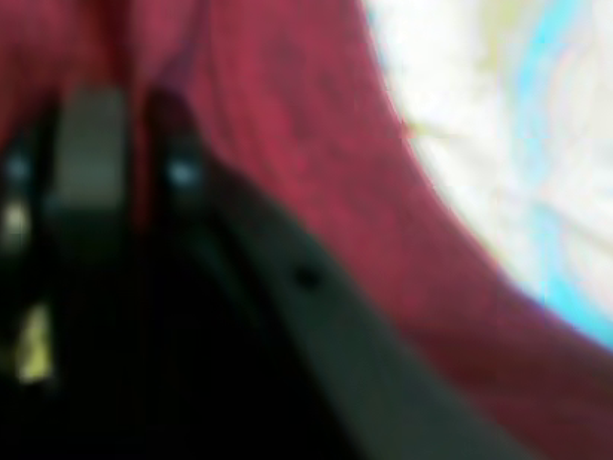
The z-distance from the camera to the point at [470, 9] is 12.2 cm.
Going straight from the point at [295, 200] to the point at [220, 256] covers 2.4 cm.
The point at [249, 23] has a depth from the camera of 10.7 cm.
